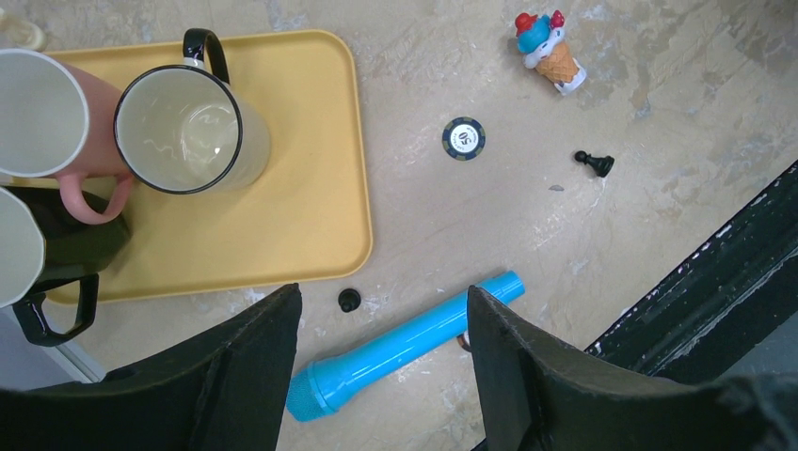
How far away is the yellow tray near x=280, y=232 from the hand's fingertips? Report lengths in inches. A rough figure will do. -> Approximately 10 in.
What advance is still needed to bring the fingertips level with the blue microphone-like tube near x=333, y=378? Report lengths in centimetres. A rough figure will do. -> About 5 cm.
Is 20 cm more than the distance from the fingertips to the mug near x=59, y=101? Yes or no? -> no
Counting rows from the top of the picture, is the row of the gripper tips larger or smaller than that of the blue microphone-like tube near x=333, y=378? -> The row number is smaller for the gripper tips.
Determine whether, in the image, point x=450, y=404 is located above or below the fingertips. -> Point x=450, y=404 appears below the fingertips in the image.
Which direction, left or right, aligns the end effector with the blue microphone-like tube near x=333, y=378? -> Left for the blue microphone-like tube near x=333, y=378.
